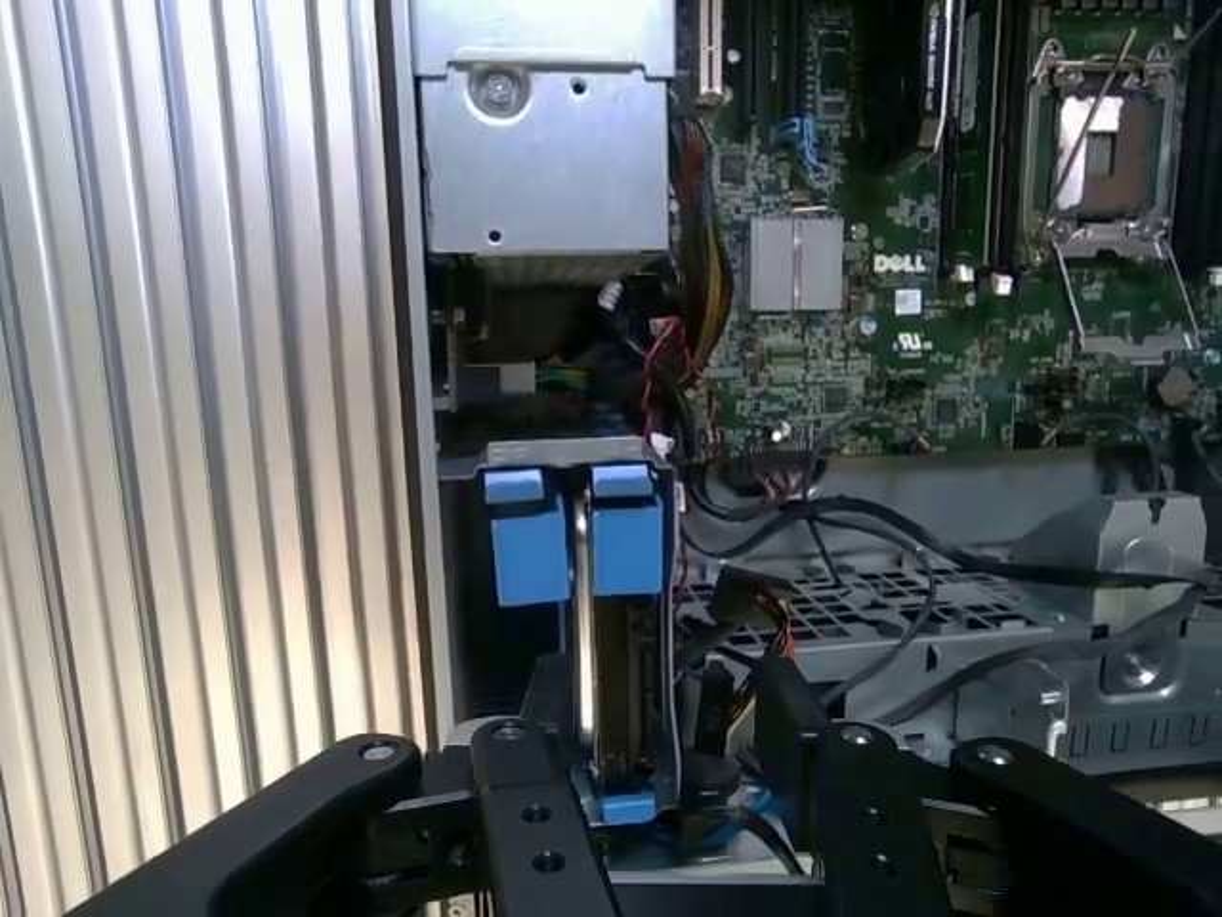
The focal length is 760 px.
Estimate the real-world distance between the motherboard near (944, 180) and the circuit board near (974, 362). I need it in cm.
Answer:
8.8 cm.
